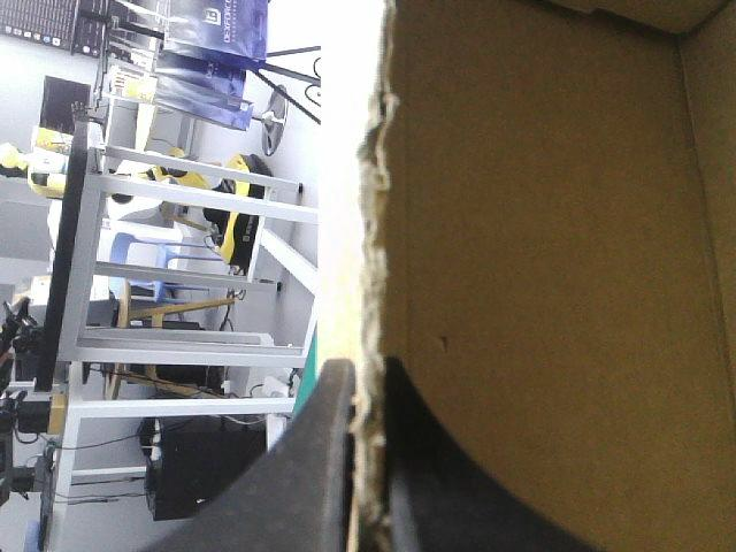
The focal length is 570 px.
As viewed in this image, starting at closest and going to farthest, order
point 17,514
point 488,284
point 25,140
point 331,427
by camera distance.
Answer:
point 331,427, point 488,284, point 17,514, point 25,140

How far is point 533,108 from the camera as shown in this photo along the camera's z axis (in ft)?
0.62

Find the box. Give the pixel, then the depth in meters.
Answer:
(552, 289), 0.175 meters

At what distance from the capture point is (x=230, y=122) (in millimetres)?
2047

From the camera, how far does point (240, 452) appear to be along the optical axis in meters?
2.25

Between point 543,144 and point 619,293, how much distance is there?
0.177 ft

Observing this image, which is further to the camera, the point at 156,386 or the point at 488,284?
the point at 156,386

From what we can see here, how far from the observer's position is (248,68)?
81.00 inches

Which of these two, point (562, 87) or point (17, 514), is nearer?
point (562, 87)

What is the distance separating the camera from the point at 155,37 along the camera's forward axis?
6.430ft

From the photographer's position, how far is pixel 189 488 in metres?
2.18

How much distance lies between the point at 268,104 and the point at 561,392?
3237mm

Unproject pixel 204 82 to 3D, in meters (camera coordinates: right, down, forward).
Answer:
(-0.569, -0.591, 2.042)

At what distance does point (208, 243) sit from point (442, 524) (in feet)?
11.77

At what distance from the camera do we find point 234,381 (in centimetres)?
295.1

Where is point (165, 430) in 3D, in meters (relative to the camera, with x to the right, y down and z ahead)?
(-0.735, 0.680, 2.123)

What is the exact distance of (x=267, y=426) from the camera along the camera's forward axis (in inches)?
87.40

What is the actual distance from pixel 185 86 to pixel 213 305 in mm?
1522
